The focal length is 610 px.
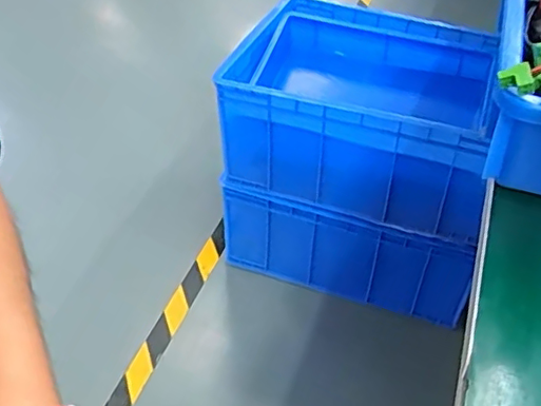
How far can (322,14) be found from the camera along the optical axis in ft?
3.964

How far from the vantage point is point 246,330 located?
123.1 centimetres

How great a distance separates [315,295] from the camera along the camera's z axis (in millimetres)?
1246

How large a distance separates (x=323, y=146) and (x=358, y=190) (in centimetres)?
10.3

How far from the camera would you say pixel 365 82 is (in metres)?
1.174

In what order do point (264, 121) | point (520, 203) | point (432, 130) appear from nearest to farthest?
1. point (520, 203)
2. point (432, 130)
3. point (264, 121)

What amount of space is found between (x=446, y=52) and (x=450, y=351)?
568mm

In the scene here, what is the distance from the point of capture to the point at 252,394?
1142 millimetres

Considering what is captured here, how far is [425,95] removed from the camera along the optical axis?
117.0 centimetres

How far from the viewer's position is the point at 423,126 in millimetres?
941

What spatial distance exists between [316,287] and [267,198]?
0.777ft

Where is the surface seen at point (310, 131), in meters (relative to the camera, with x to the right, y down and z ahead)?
(0.069, -0.121, 1.024)

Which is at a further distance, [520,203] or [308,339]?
[308,339]

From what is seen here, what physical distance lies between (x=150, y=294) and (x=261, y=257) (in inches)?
42.00

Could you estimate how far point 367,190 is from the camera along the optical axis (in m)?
1.063

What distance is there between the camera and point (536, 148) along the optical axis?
368 millimetres

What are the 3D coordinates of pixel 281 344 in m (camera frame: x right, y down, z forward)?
(0.022, 0.280, 1.201)

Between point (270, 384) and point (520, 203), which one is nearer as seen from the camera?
point (520, 203)

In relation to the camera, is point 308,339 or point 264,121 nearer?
point 264,121

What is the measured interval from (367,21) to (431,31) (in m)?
0.128

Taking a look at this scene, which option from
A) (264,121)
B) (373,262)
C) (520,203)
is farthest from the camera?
(373,262)

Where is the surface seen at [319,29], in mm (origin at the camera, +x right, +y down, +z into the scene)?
(97, -343, 1198)

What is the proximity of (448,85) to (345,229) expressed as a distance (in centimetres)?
34.9
